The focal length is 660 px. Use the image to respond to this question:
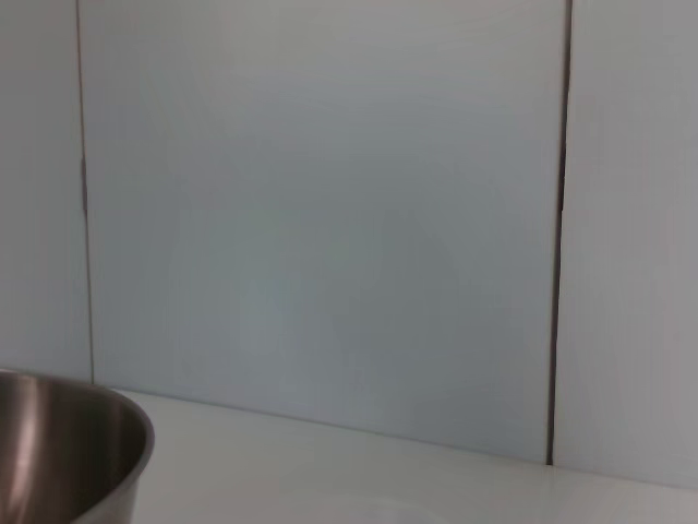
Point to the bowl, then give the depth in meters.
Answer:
[69,450], 0.280 meters

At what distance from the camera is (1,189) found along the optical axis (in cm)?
61.6

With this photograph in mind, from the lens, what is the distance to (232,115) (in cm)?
50.7

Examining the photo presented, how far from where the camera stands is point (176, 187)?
0.538 m

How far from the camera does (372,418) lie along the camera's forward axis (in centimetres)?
49.2

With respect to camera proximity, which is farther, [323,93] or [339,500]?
[323,93]

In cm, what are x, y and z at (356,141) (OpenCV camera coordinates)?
(0.0, -8.7, 46.8)

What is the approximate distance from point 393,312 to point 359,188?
92 millimetres

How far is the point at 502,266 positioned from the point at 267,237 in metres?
0.181

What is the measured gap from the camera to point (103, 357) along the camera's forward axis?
592 mm

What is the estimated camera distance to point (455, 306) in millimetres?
453

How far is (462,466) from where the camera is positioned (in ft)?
1.457

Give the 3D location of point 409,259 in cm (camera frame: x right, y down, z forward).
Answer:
(3.7, -0.3, 46.2)

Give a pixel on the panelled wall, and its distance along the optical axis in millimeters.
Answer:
(328,209), 483 millimeters

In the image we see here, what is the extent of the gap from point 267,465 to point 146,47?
339 millimetres

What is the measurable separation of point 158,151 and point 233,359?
0.181 m

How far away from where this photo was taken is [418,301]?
46.4 centimetres

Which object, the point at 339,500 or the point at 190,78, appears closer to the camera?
the point at 339,500

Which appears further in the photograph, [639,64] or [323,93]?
[323,93]
